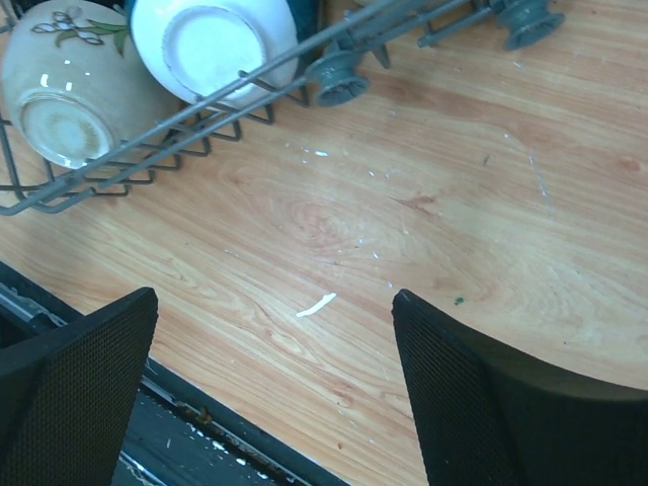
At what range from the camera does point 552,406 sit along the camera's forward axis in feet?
0.20

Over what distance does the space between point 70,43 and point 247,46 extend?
0.367 feet

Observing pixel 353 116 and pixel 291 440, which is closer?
pixel 353 116

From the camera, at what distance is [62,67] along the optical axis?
24.0cm

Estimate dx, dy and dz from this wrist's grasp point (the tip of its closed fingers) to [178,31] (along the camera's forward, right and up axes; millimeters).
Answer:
(69, -57, 127)

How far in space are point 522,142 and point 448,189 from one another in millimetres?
49

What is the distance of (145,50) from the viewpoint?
0.23 metres

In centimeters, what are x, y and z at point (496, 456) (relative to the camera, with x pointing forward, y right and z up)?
(7.7, 2.9, -3.6)

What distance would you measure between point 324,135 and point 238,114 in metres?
0.07

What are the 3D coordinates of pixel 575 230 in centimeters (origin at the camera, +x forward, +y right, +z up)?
(25.6, 14.1, 0.7)

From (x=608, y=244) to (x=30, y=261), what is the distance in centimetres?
47.5

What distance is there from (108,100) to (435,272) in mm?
229

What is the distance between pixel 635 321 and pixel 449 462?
20.7 cm

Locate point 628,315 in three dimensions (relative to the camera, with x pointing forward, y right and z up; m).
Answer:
(0.251, 0.166, -0.040)

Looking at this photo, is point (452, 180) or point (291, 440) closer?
point (452, 180)

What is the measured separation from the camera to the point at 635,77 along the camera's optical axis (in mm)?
241

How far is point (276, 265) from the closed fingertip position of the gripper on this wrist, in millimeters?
172

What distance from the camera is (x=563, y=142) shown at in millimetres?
254

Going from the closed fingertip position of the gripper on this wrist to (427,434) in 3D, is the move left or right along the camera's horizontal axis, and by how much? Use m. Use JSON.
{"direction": "right", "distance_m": 0.044}

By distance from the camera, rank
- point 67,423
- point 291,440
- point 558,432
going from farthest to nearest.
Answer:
point 291,440 → point 67,423 → point 558,432

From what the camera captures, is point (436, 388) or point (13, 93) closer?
point (436, 388)

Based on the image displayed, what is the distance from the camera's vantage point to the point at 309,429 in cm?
32.0

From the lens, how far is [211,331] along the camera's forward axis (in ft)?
1.12

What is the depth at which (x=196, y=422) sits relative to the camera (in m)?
0.36

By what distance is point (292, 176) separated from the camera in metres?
0.31

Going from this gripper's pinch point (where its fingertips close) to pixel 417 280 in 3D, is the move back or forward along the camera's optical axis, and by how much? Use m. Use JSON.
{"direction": "forward", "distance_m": 0.138}

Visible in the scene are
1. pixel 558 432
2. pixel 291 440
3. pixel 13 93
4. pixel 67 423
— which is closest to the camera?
pixel 558 432
